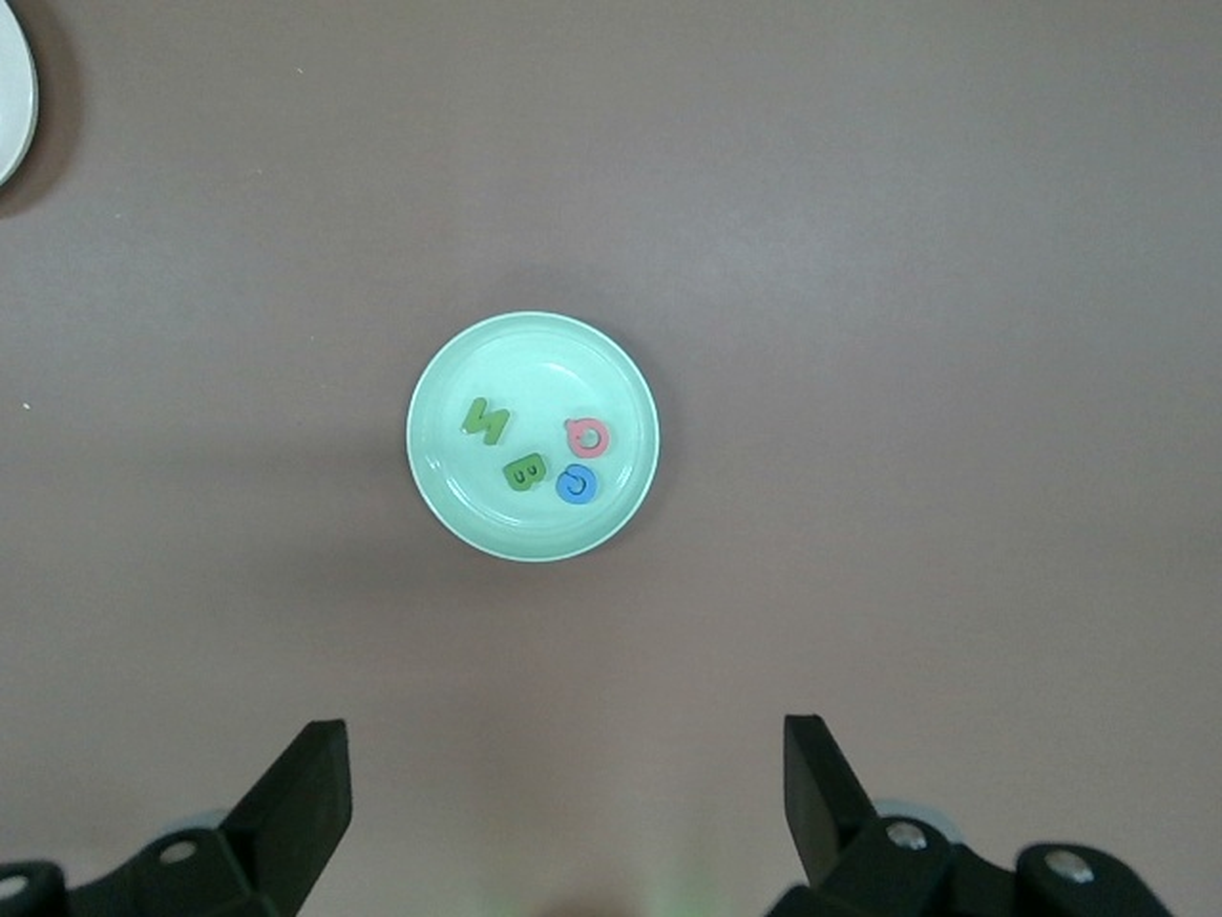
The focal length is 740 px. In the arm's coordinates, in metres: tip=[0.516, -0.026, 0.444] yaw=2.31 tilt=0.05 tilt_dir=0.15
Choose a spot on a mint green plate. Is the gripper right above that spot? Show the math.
Mint green plate: pixel (531, 415)
Going straight down, the gripper lands at: (611, 449)
Gap right in the image ≈ -0.064 m
Gap up in the image ≈ 0.028 m
Image right, in the arm's axes = (cos(yaw), sin(yaw)) = (cos(2.31), sin(2.31)) = (-0.674, 0.739)
Image up, in the arm's axes = (-sin(yaw), cos(yaw)) = (-0.739, -0.674)
Move = gap right · image right + gap up · image up = -0.064 · (-0.674, 0.739) + 0.028 · (-0.739, -0.674) = (0.022, -0.066) m
Target = tip + move = (0.516, -0.026) + (0.022, -0.066) = (0.538, -0.092) m
Length of the move = √(0.022² + (-0.066)²) = 0.070 m
Lined up (within 0.02 m)? 0.070 ≥ 0.02, so no
